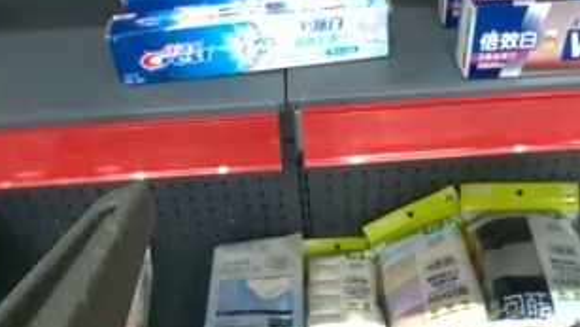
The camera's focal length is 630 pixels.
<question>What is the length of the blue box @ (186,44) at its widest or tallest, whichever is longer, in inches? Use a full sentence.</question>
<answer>At full length, the blue box @ (186,44) measures close to 7.7 in.</answer>
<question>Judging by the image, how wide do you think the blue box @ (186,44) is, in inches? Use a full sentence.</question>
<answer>Width-wise, the blue box @ (186,44) comes in at 1.7 in.</answer>
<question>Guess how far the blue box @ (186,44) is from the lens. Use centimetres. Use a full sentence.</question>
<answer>In camera coordinates, the blue box @ (186,44) has a depth of 43.7 cm.</answer>
